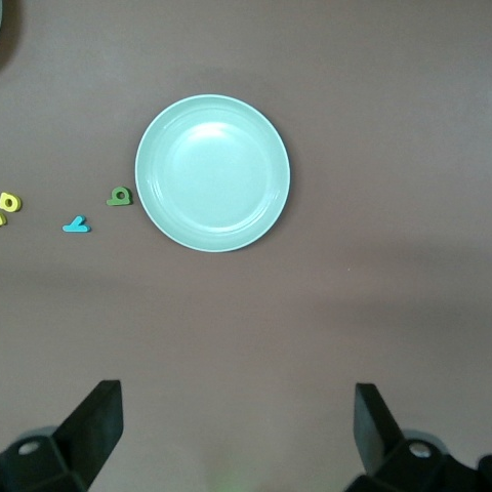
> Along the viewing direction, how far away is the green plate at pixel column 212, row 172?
Around 20.8 in.
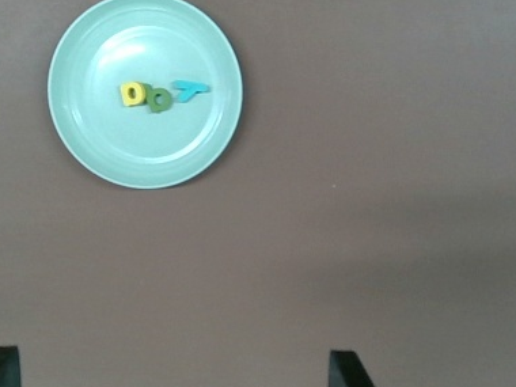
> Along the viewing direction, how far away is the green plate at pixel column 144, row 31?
Around 21.6 in.
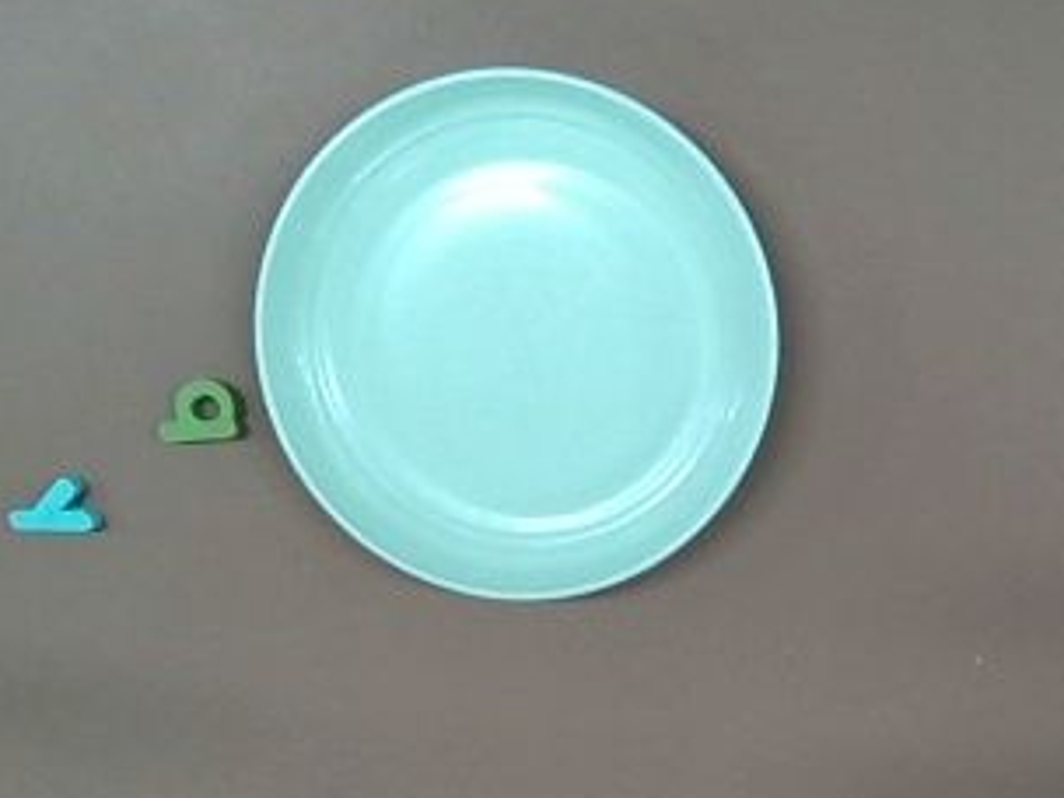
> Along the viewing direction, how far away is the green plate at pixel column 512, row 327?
Around 21.0 in.
